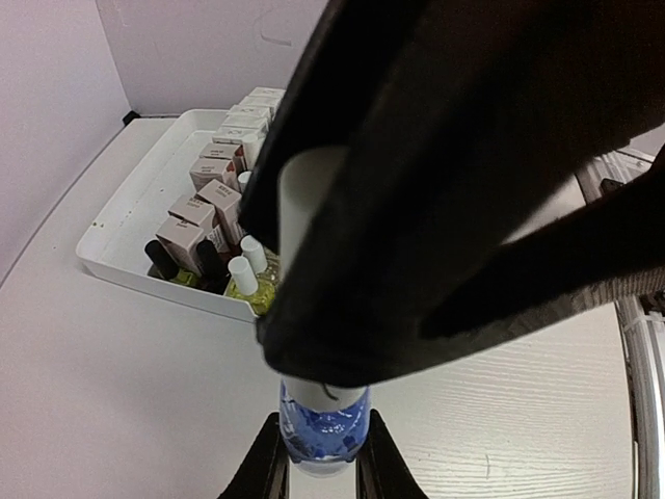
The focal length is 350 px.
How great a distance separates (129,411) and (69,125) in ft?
1.435

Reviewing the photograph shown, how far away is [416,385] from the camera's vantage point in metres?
0.253

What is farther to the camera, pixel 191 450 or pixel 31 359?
pixel 31 359

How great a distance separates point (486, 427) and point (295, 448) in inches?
8.90

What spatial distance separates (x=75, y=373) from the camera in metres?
0.259

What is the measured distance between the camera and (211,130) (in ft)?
1.558

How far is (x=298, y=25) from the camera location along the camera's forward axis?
0.402 m

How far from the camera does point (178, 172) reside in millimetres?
422

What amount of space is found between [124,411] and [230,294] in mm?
139

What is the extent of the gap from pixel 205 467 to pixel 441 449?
0.174 m

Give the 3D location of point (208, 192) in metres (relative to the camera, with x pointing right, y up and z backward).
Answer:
(-0.098, 0.043, -0.292)

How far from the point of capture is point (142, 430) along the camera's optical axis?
0.759ft

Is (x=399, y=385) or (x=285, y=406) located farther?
(x=399, y=385)

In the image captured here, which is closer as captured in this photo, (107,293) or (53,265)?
(107,293)

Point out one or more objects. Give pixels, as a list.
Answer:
- white rectangular plastic tray [115, 265]

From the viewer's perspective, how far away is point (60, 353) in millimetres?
270

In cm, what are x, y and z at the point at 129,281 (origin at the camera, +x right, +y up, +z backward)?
(-18.6, -3.6, -30.4)

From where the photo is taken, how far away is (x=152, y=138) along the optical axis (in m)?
0.483
